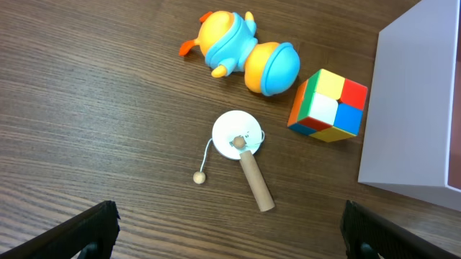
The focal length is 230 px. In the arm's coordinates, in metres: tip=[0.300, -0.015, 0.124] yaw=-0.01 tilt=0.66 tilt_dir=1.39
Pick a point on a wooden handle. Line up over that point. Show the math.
Wooden handle: at (258, 186)
Spot straight below the gripper: (211, 191)
Gap right in the picture ≈ 0.043 m
Gap up in the picture ≈ 0.005 m
Picture right, in the arm's axes = (cos(yaw), sin(yaw)) = (cos(-0.01), sin(-0.01)) = (1.000, -0.010)
Picture up, in the arm's axes = (-sin(yaw), cos(yaw)) = (0.010, 1.000)
Move = gap right × picture right + gap up × picture up = 0.043 × (1.000, -0.010) + 0.005 × (0.010, 1.000) = (0.043, 0.005) m
Target = tip + move = (0.300, -0.015) + (0.043, 0.005) = (0.343, -0.010) m
Length of the move = √(0.043² + 0.005²) = 0.043 m
Lined up before moving (within 0.02 m)? 0.043 ≥ 0.02, so no
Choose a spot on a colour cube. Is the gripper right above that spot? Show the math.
Colour cube: at (327, 111)
Spot straight below the gripper: (211, 191)
Gap right in the picture ≈ 0.098 m
Gap up in the picture ≈ 0.072 m
Picture right, in the arm's axes = (cos(yaw), sin(yaw)) = (cos(-0.01), sin(-0.01)) = (1.000, -0.010)
Picture up, in the arm's axes = (-sin(yaw), cos(yaw)) = (0.010, 1.000)
Move = gap right × picture right + gap up × picture up = 0.098 × (1.000, -0.010) + 0.072 × (0.010, 1.000) = (0.099, 0.071) m
Target = tip + move = (0.300, -0.015) + (0.099, 0.071) = (0.399, 0.056) m
Length of the move = √(0.099² + 0.071²) = 0.122 m
Lined up (within 0.02 m)? 0.122 ≥ 0.02, so no
